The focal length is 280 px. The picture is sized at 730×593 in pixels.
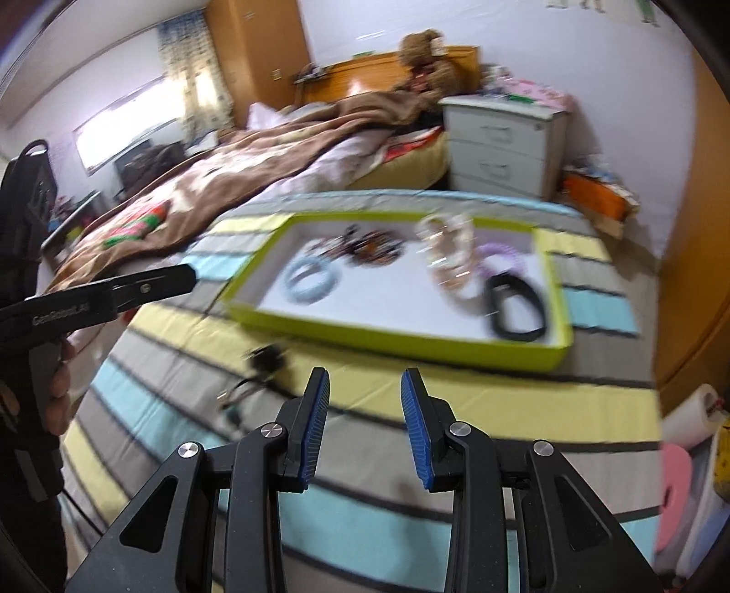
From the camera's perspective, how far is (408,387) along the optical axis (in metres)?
0.102

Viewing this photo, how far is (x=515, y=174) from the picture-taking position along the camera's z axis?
787 millimetres

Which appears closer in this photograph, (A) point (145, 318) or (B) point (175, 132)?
(A) point (145, 318)

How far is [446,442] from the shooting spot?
0.074 m

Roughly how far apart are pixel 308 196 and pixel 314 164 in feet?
1.098

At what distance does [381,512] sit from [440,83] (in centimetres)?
125.5

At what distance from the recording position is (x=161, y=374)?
0.736 ft

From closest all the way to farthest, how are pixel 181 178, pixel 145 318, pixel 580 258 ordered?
pixel 580 258 < pixel 145 318 < pixel 181 178

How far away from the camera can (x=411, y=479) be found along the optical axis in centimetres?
14.2

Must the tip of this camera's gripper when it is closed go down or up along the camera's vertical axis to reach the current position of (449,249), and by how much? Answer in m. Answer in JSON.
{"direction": "up", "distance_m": 0.083}

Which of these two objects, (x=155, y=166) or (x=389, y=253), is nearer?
(x=389, y=253)

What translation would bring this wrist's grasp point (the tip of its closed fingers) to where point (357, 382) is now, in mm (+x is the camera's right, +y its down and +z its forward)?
(-5, 17, 65)

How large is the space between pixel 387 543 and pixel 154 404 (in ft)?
0.758

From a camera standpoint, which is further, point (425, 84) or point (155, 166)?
point (155, 166)

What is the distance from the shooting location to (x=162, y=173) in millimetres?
1693

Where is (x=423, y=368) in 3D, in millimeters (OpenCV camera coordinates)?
(43, 44, 192)

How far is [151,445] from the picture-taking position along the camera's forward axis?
0.557 feet

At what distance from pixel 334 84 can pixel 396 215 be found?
6.426 feet

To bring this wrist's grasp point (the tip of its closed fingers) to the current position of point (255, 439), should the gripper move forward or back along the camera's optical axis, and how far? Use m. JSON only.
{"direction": "back", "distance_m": 0.059}

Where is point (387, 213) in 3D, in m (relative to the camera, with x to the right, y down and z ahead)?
(0.026, -0.099, 0.288)

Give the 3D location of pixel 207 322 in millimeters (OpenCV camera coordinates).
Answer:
(-164, 17, 264)

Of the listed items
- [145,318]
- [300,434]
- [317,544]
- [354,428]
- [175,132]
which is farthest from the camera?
[175,132]

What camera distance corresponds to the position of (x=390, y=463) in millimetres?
151

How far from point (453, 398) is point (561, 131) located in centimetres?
113.2

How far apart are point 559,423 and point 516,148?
2.990 ft

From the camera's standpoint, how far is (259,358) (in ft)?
0.644

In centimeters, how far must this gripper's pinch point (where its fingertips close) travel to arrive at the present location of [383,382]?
6.4
